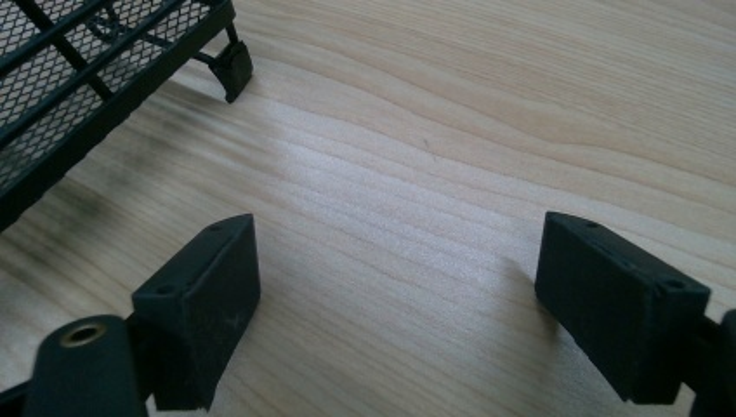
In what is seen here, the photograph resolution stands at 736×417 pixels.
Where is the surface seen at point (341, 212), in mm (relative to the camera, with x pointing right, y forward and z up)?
(-9, 124, -2)

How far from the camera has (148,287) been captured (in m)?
0.061

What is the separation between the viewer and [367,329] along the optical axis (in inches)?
4.22

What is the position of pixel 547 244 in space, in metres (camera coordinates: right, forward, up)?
(0.042, 0.088, -0.008)

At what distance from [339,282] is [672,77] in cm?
15.1

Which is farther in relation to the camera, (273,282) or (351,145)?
(351,145)

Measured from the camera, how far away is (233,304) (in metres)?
0.078

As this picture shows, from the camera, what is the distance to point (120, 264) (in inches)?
4.57

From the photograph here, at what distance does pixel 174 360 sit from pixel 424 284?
71 millimetres

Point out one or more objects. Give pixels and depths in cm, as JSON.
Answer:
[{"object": "basket", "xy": [54, 72], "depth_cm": 14.4}]

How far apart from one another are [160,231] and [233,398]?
5.7cm

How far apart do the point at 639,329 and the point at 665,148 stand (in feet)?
0.330

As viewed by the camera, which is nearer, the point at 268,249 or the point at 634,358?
the point at 634,358

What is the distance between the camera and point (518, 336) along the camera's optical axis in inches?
4.17

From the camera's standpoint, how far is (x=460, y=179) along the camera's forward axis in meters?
0.128

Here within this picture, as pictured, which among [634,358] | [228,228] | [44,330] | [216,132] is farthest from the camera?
[216,132]

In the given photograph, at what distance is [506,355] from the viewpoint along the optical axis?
0.104 m

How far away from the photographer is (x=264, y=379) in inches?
3.99
